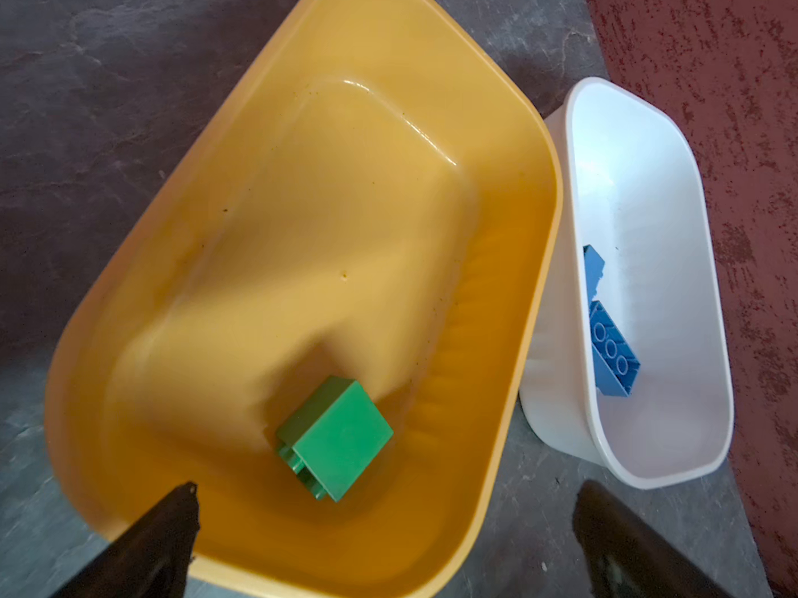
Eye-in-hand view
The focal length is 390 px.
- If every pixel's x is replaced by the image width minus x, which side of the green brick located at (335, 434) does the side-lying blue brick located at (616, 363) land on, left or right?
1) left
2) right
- 1
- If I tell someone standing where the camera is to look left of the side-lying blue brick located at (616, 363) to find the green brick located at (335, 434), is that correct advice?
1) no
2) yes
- 2
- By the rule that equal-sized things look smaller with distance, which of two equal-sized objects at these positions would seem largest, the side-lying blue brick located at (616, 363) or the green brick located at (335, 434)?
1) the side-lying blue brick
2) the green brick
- 2
